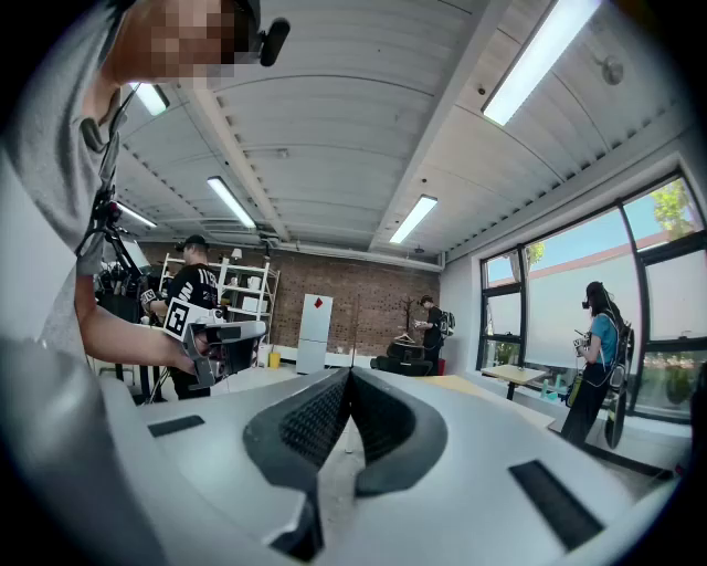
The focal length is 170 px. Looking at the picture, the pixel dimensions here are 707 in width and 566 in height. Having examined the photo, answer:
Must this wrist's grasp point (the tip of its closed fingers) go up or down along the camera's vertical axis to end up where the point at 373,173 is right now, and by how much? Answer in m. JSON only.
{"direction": "up", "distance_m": 1.399}

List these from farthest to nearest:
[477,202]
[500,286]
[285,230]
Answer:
[285,230] > [500,286] > [477,202]

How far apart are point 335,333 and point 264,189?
9.730 feet

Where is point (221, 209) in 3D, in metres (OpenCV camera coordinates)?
(-2.379, -1.437, 2.437)

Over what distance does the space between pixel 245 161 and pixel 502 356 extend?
4736mm

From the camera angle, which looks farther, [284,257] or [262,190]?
[284,257]

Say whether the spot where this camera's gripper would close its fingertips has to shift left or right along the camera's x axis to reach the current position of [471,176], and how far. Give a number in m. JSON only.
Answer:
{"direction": "right", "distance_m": 1.346}

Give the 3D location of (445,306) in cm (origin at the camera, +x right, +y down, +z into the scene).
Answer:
(210.8, 41.8, 347.7)

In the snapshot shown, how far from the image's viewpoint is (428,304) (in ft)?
9.703

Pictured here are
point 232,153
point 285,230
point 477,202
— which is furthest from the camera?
point 285,230

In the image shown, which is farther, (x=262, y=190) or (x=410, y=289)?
(x=410, y=289)

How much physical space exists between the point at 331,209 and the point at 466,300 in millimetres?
2968

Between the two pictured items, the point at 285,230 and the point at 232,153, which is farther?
the point at 285,230

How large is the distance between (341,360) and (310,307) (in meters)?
1.414

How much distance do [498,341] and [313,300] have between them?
3.381m

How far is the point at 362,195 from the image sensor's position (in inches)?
84.48

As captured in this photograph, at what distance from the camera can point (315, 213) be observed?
2745mm

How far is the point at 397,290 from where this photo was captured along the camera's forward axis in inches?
147.81

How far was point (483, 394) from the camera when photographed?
2.980 feet

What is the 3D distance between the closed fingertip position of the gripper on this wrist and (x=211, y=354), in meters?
0.256

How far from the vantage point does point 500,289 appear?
92.19 inches

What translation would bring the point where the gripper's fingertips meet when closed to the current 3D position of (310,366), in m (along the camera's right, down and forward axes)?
(-0.732, 1.357, 2.714)

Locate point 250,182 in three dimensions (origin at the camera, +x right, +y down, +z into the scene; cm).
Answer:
(-133.2, -137.9, 178.6)

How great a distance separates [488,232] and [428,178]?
1598mm

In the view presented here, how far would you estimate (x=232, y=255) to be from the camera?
287.3cm

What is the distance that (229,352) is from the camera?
23.7cm

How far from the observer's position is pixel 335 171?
1.768m
